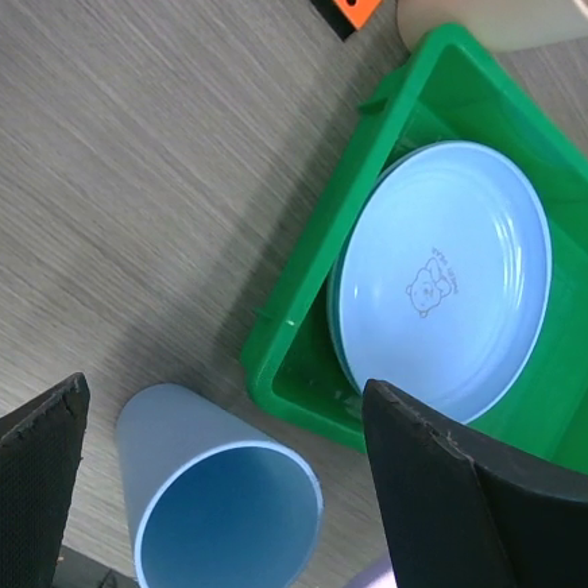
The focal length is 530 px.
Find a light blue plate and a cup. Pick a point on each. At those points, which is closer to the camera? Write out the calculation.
Light blue plate: pixel (440, 282), depth ≈ 39.4 cm
Cup: pixel (221, 502), depth ≈ 29.5 cm
Comparison: 29.5 < 39.4
Closer: cup
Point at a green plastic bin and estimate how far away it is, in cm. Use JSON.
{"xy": [587, 398], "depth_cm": 49.2}
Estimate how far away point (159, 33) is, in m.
0.296
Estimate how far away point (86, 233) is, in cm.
30.1
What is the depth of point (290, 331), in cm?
29.3
